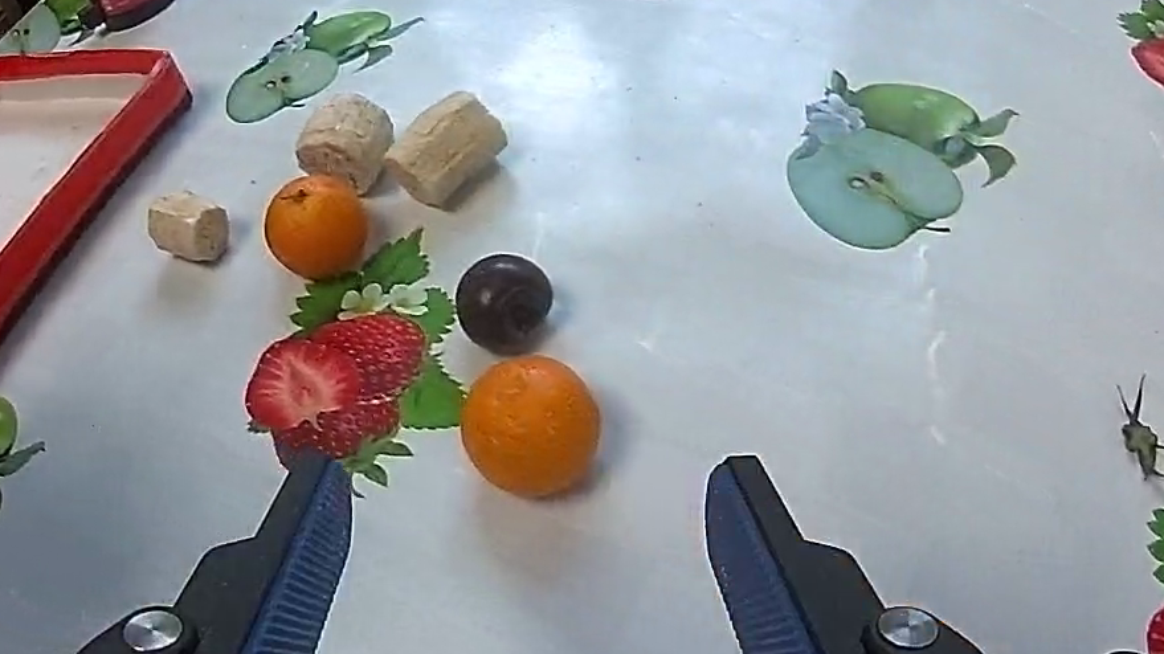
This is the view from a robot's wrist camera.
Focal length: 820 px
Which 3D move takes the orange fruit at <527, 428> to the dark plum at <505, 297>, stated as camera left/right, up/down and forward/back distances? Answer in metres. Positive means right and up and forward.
-0.006, 0.029, 0.039
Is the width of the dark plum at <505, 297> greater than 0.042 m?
no
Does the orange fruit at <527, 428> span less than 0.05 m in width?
yes
